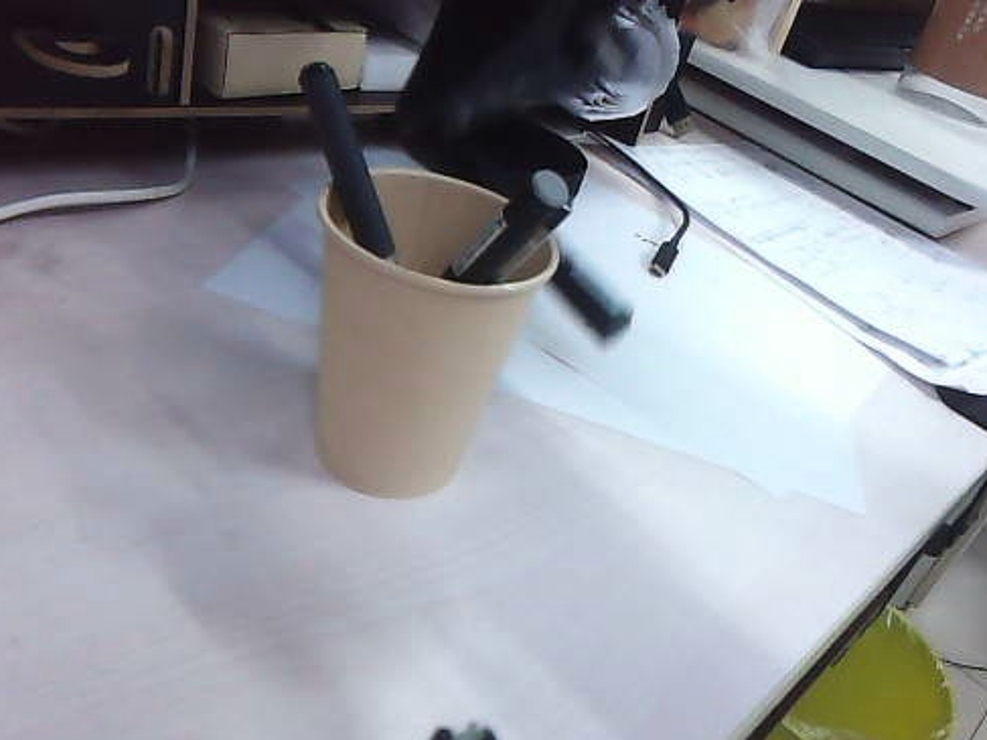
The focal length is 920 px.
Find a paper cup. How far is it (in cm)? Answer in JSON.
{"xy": [416, 343], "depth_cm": 27.2}
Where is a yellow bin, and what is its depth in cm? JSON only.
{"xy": [876, 718], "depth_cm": 111.3}
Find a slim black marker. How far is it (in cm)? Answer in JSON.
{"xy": [319, 80], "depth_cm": 27.0}
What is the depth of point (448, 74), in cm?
37.9
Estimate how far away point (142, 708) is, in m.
0.23
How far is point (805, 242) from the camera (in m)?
0.64
